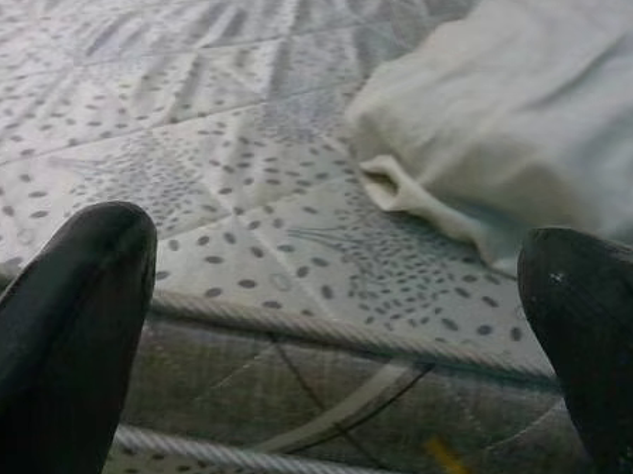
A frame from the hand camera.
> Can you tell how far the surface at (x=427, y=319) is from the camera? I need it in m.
Around 0.291 m.
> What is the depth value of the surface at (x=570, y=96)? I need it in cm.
Roughly 26.5 cm.
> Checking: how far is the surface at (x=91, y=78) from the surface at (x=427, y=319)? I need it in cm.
Around 30.2 cm, point to point.
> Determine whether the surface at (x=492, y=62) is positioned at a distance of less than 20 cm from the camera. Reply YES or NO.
NO
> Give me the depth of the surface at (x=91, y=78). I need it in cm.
The surface at (x=91, y=78) sits about 42.0 cm away.
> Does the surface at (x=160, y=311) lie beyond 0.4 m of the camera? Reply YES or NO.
NO
